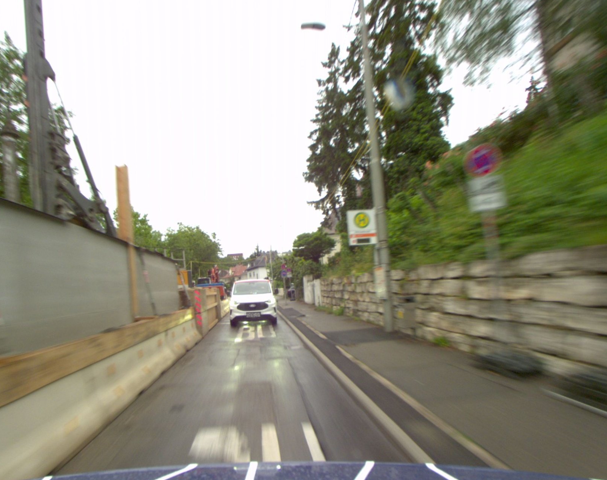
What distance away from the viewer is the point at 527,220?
21.2 ft

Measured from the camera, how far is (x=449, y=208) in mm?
10965

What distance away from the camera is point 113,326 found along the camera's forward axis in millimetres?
5271

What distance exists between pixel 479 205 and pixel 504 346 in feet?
6.31

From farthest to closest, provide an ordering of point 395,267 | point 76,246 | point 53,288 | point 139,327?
point 395,267 → point 139,327 → point 76,246 → point 53,288

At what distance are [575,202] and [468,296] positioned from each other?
2022mm

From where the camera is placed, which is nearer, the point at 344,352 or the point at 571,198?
the point at 571,198

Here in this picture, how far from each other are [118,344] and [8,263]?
1857 millimetres

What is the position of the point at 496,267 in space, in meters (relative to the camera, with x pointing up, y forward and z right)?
(-0.50, 6.04, 3.03)

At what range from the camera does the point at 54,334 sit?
12.0 ft

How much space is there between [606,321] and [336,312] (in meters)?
12.2

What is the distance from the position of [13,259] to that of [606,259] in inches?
249

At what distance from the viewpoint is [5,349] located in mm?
2855

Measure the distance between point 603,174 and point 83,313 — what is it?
7730mm

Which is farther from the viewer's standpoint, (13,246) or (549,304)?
(549,304)

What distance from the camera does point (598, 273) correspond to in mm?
4298

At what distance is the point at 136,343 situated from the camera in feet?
16.9

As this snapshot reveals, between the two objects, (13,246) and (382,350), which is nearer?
(13,246)

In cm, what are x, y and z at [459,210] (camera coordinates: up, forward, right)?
(66, 979, 390)

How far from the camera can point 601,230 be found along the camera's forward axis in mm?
5216

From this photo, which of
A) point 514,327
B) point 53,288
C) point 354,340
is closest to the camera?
point 53,288

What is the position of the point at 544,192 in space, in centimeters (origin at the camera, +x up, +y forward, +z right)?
(69, 634, 378)

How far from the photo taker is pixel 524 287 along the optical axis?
5.36 m
